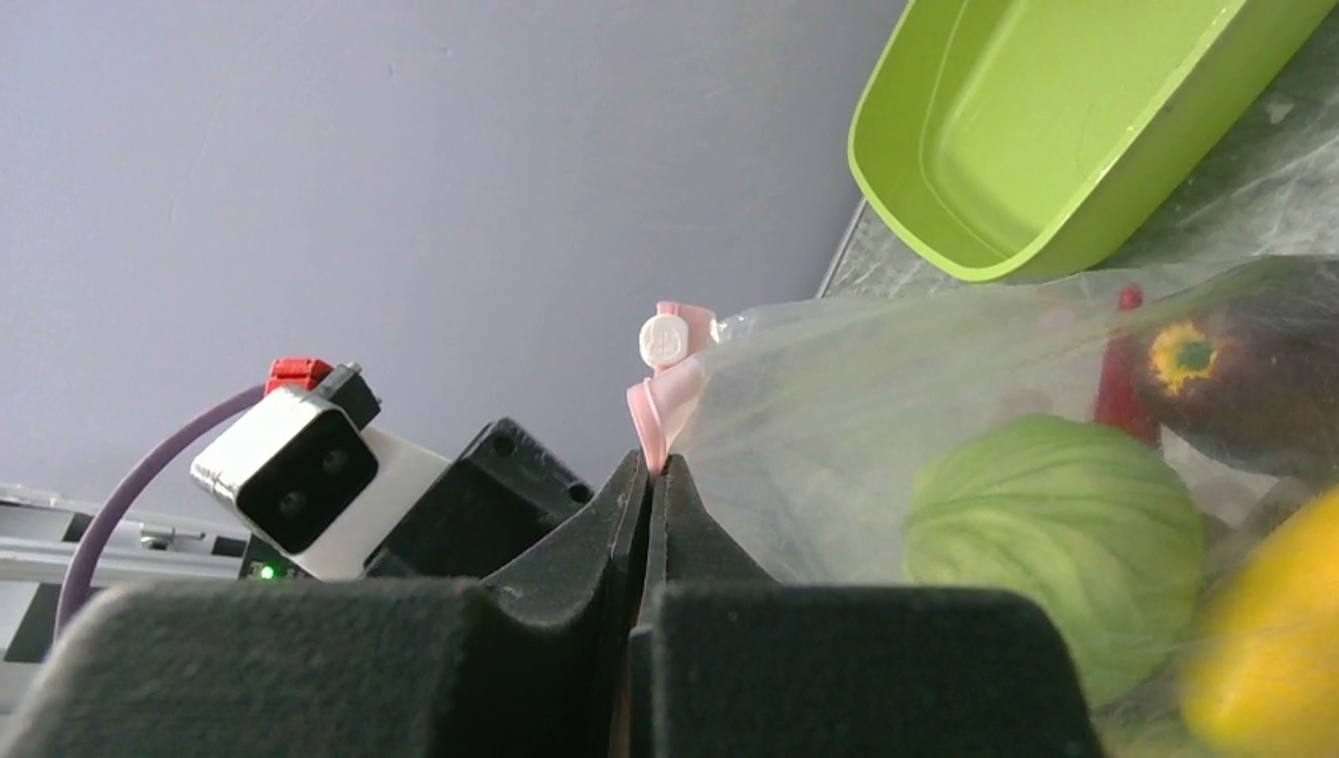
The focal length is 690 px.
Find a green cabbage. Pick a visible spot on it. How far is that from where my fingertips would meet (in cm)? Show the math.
Where the fingertips would meet: pixel (655, 462), depth ≈ 14.9 cm
Green cabbage: pixel (1016, 504), depth ≈ 26.0 cm
Ahead = object depth - fingertip depth = 26.0 - 14.9 = 11.1 cm
Right of the fingertips ≈ 13.3 cm
Down from the fingertips ≈ 3.1 cm
Distance = √(ahead² + right² + down²) = √(11.1² + 13.3² + 3.1²) = 17.6 cm
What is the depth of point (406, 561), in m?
0.23
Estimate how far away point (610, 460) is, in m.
0.84
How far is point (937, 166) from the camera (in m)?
0.58
